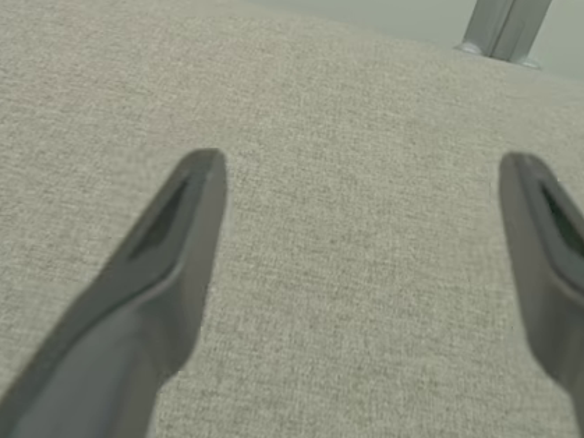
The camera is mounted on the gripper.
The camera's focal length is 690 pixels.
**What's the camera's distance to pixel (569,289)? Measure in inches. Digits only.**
3.1

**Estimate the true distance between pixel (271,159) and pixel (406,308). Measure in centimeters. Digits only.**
8.7

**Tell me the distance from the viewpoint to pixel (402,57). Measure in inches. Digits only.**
15.3

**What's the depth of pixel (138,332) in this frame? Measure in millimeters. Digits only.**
76

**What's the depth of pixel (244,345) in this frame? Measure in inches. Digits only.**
8.5

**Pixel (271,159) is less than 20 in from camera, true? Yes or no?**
yes

